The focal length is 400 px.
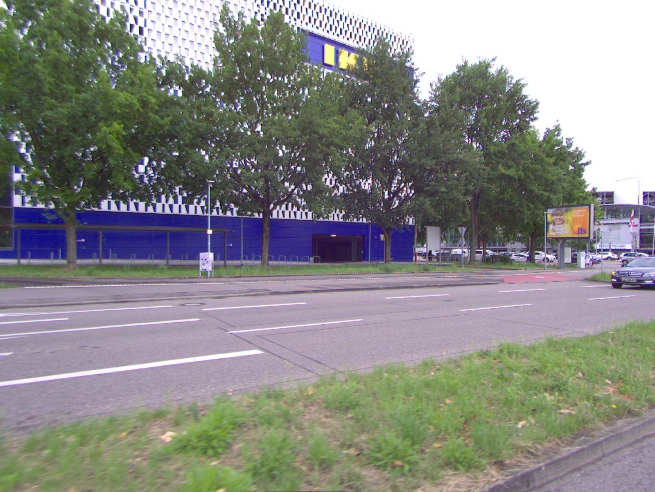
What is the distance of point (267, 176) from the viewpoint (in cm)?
2356

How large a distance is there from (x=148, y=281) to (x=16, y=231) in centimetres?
2061

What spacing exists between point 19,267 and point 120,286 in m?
10.3

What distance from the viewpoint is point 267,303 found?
1095 centimetres

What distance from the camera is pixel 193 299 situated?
1227 centimetres

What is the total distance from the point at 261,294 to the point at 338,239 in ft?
145

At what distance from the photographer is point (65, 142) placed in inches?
733

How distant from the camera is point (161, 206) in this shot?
115 feet

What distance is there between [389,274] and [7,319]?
17.4m

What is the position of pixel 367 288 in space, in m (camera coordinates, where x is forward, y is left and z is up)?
(16.39, -1.61, -1.65)

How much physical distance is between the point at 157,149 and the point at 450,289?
16347 mm

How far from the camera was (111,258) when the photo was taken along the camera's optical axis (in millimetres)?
27899

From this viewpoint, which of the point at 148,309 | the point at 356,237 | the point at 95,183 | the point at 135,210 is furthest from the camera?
the point at 356,237

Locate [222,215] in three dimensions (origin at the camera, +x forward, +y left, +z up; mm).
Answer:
(38301, 10118, 2805)

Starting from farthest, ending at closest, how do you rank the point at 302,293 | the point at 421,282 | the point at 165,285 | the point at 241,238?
the point at 241,238
the point at 421,282
the point at 165,285
the point at 302,293

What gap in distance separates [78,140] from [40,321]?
38.1 feet

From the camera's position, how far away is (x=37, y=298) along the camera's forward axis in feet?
37.9

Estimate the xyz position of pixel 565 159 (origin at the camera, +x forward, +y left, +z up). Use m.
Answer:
(43.74, -25.28, 8.82)

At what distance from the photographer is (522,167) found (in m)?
37.2

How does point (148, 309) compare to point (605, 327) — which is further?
point (148, 309)

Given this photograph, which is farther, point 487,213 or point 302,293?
point 487,213

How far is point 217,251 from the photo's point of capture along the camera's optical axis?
3812 cm

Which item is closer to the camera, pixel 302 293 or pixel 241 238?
pixel 302 293
